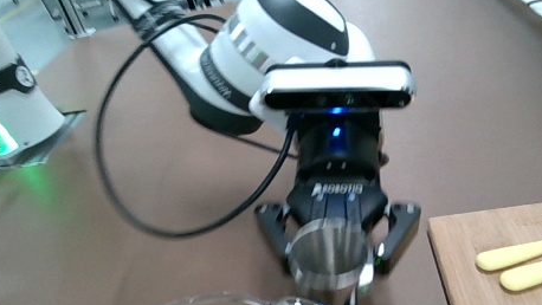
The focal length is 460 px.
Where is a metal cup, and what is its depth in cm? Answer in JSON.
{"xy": [330, 265], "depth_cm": 28.1}
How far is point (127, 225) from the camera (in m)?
0.621
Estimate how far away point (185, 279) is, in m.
0.520
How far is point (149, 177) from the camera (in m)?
0.700
